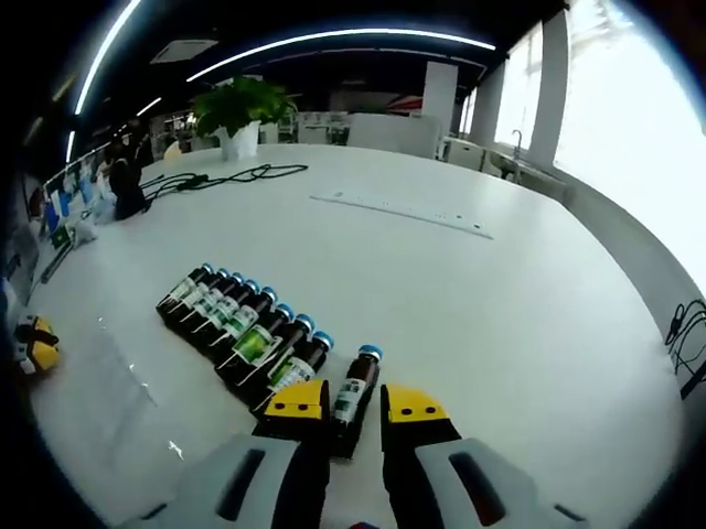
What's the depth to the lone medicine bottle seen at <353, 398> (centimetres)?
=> About 10.6cm from the camera.
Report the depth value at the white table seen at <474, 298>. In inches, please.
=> Its depth is about 8.1in.
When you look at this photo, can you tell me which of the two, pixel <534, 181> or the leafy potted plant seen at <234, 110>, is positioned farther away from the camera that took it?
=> It's pixel <534, 181>.
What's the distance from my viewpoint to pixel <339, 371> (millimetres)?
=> 140mm or so.
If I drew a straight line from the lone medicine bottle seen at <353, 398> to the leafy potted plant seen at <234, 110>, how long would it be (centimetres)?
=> They're about 79.7cm apart.
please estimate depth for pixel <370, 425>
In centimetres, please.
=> I'd say 11.2cm.
